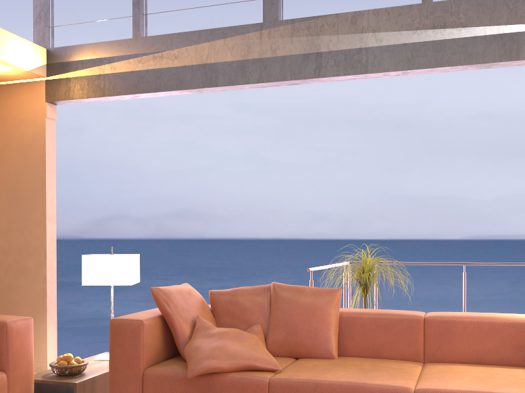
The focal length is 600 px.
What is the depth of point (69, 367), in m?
3.764
